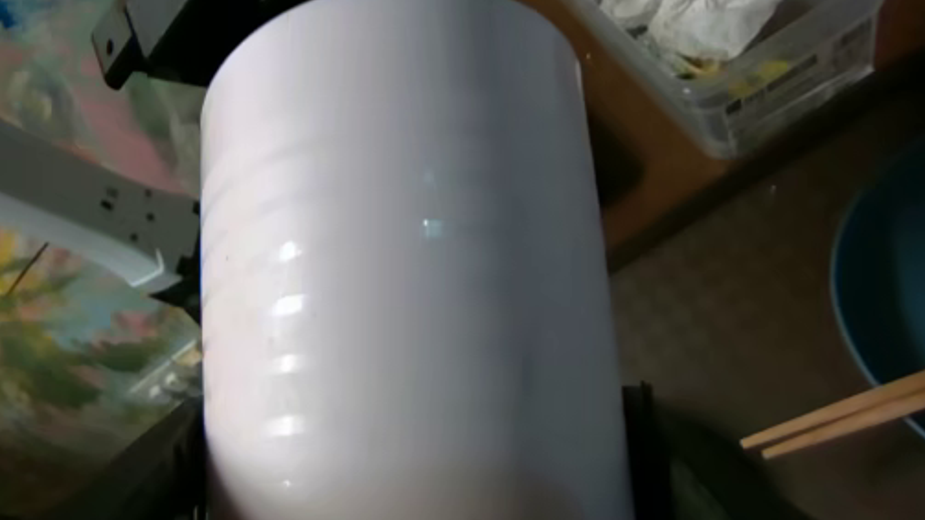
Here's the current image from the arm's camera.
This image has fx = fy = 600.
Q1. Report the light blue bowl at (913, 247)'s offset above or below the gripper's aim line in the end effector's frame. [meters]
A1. down 0.071 metres

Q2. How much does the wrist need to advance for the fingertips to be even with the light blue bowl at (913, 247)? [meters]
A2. 0.211 metres

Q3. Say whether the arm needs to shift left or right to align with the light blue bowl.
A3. right

